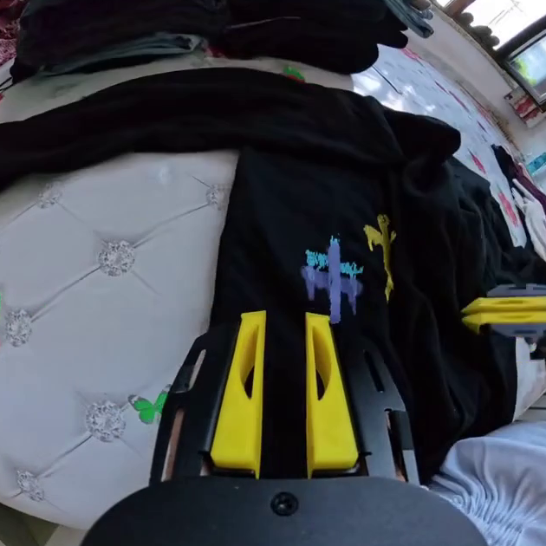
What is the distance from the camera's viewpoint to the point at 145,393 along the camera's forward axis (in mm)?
197

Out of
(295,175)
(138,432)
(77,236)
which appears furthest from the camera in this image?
(295,175)

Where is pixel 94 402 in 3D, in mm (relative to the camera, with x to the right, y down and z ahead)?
(-177, 115, 177)

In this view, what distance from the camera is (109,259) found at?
0.234 m

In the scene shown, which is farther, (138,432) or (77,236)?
(77,236)

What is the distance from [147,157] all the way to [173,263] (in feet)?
0.525

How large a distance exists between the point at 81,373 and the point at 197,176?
0.260 meters

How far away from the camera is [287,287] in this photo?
25.2 cm

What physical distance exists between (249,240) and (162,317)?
0.387 ft

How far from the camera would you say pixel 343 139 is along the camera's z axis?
0.338 m

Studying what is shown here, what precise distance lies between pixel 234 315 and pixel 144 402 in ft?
0.407

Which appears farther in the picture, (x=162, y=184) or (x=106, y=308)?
(x=162, y=184)

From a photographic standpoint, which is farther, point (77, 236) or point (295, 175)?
point (295, 175)

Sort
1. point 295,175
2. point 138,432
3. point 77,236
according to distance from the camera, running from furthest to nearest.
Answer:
point 295,175, point 77,236, point 138,432

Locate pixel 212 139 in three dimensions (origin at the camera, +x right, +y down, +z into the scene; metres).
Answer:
(-0.083, -0.184, 0.309)

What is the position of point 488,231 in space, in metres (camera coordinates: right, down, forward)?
(0.509, -0.123, 0.444)

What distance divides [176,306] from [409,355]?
0.924 feet

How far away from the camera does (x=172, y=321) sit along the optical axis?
23.1 centimetres

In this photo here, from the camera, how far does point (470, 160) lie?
0.652 metres

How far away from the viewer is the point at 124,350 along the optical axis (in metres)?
0.207

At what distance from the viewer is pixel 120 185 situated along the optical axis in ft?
0.868

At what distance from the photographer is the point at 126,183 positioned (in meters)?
0.268

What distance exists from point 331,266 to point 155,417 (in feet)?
0.811
